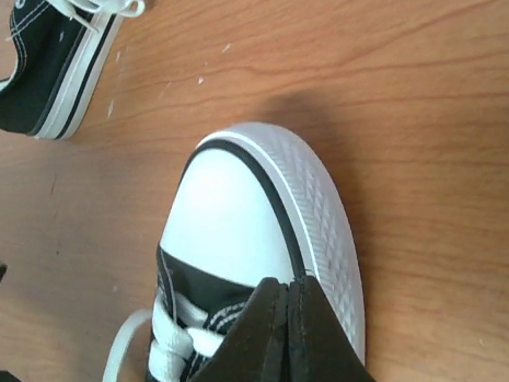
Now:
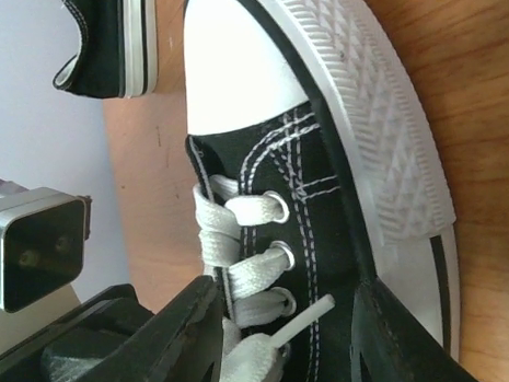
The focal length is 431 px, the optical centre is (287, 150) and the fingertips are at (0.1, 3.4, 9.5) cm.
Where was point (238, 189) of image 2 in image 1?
[203, 321]
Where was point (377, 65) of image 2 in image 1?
[348, 275]
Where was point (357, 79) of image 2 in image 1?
[335, 284]
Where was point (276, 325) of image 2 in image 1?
out of view
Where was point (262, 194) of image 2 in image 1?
[225, 334]
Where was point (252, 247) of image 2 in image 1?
[196, 369]
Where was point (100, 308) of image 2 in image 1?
out of view
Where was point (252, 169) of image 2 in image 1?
[229, 316]
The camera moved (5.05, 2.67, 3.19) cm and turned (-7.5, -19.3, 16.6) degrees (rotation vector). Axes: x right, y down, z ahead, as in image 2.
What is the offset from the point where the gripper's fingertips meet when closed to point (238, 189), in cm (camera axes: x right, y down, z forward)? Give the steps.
Match in image 1: (203, 321)
Lens distortion: small
Corrected for the turn = (203, 321) rotated by (7.5, 19.3, -16.6) degrees = (391, 256)
Parallax in x = 391 - 238 = 153 px
Pixels from centre = 391 - 287 = 104 px
Depth = (focal length * move right - pixels from centre * move ahead) / parallax = (431 * 5.05 - 104 * 3.19) / 153 = (2176.55 - 331.76) / 153 = 1844.79 / 153 = 12.1 cm
Right of the camera = (x - centre x) * depth / focal length = (238 - 287) * 12.1 / 431 = -1.4 cm
Down from the camera = (y - centre y) * depth / focal length = (189 - 150) * 12.1 / 431 = 1.1 cm
Offset = (right, down, depth) - fingertips = (-1.4, 1.1, 12.1) - (0.1, 3.4, 9.5) = (-1.5, -2.3, 2.6) cm
Between the fingers? no
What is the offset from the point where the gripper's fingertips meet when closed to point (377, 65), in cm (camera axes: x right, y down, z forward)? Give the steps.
Match in image 1: (348, 275)
Lens distortion: small
Corrected for the turn = (348, 275) rotated by (7.5, 19.3, -16.6) degrees = (534, 181)
Parallax in x = 534 - 377 = 157 px
Pixels from centre = 534 - 287 = 247 px
Depth = (focal length * move right - pixels from centre * move ahead) / parallax = (431 * 5.05 - 247 * 3.19) / 157 = (2176.55 - 787.93) / 157 = 1388.62 / 157 = 8.8 cm
Right of the camera = (x - centre x) * depth / focal length = (377 - 287) * 8.8 / 431 = 1.8 cm
Down from the camera = (y - centre y) * depth / focal length = (65 - 150) * 8.8 / 431 = -1.7 cm
Offset = (right, down, depth) - fingertips = (1.8, -1.7, 8.8) - (0.1, 3.4, 9.5) = (1.7, -5.1, -0.7) cm
Between the fingers? no
